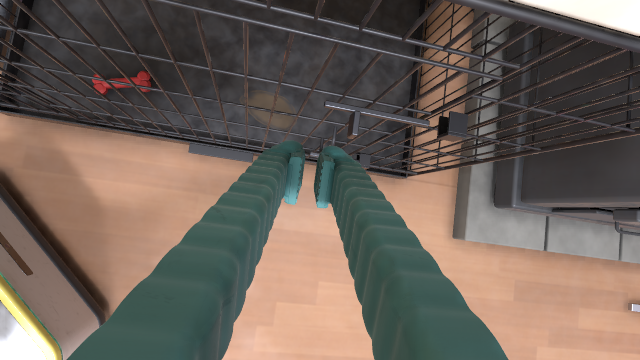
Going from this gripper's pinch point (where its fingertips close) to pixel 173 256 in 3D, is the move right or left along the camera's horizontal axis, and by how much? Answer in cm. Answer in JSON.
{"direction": "left", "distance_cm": 3.4}

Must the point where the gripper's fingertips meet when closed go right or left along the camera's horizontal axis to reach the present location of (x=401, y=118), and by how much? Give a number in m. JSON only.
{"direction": "right", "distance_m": 0.109}

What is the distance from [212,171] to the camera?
0.954 meters

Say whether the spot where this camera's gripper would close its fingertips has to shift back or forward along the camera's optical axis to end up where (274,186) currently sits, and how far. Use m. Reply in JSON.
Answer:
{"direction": "back", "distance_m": 0.103}

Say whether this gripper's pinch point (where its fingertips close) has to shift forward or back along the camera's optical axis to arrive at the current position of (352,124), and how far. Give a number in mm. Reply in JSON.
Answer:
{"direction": "forward", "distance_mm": 118}

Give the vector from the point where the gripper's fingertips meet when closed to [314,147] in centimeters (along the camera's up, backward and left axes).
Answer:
(8.5, -70.1, 0.7)

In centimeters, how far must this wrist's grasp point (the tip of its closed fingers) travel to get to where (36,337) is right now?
62.4

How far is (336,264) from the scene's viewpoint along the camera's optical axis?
3.287 feet

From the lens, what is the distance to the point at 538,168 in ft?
2.911

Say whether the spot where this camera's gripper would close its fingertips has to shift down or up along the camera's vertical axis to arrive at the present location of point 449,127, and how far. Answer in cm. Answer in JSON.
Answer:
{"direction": "up", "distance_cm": 5.8}

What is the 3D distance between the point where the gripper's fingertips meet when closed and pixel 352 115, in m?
0.150

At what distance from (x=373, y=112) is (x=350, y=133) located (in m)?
0.040

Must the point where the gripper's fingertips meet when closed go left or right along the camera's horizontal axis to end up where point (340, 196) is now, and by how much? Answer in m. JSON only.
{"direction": "right", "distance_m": 0.022}

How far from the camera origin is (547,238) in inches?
41.94

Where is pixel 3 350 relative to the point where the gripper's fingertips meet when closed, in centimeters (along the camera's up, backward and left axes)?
(-28.9, -29.3, 51.7)

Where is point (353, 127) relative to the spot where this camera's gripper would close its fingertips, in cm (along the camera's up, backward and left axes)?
(5.5, -11.5, -4.8)

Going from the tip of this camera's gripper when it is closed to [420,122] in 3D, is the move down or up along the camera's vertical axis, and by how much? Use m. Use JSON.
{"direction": "up", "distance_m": 0.065}

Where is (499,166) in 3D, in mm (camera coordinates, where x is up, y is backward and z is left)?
(38, -1007, -504)

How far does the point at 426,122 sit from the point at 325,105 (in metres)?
0.129
